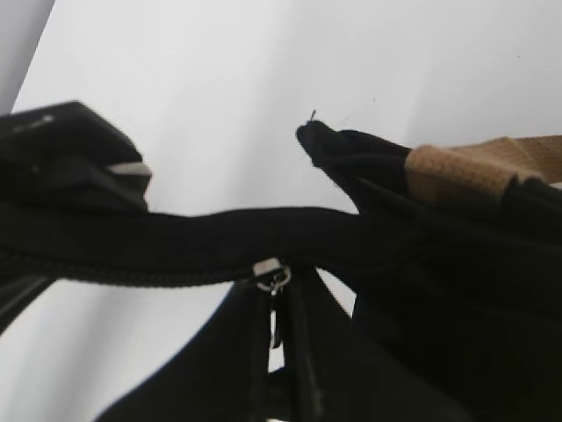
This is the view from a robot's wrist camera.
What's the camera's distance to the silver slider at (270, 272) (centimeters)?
10.0
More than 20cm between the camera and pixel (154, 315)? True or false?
true
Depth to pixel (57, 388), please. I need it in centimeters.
43.8
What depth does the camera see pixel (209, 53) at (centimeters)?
42.1
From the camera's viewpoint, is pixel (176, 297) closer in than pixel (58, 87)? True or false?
true
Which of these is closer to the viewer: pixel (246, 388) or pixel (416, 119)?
pixel (246, 388)
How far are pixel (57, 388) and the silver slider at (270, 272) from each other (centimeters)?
44.3
